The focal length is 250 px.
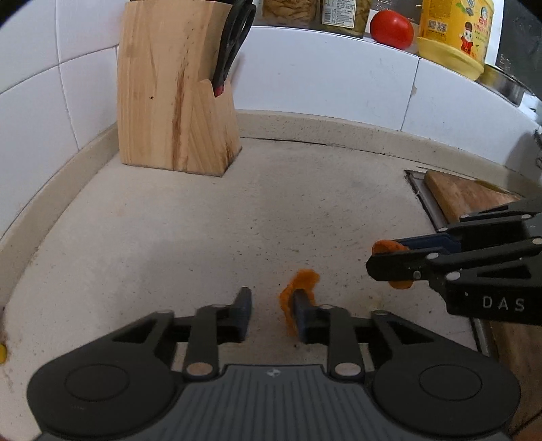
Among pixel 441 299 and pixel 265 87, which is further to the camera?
pixel 265 87

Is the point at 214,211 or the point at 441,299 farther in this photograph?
the point at 214,211

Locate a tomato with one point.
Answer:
(391,29)

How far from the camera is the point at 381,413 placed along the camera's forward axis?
0.043m

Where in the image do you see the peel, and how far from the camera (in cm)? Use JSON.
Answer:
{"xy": [384, 245], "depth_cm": 14.9}

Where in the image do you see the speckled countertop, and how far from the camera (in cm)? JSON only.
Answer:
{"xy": [203, 221], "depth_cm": 23.2}

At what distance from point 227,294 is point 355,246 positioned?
120 millimetres

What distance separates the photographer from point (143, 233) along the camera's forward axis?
0.712 ft

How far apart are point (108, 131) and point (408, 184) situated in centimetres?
43.1

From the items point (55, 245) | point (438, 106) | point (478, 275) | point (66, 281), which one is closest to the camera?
point (478, 275)

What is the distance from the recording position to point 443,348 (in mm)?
61

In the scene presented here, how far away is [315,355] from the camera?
0.502ft

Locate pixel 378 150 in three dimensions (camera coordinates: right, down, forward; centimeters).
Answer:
(16.2, -13.0, 34.4)

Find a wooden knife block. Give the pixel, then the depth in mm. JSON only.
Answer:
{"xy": [169, 95], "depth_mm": 213}

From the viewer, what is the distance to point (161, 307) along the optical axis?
0.169 m

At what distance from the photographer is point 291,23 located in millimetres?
257

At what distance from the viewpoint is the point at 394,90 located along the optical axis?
0.936ft

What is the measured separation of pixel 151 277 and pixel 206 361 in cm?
14.4

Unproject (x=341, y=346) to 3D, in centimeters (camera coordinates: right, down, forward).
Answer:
(2.1, 3.4, 7.1)

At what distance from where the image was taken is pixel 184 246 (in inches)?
8.26

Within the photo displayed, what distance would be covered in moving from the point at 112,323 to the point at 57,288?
7.8 cm
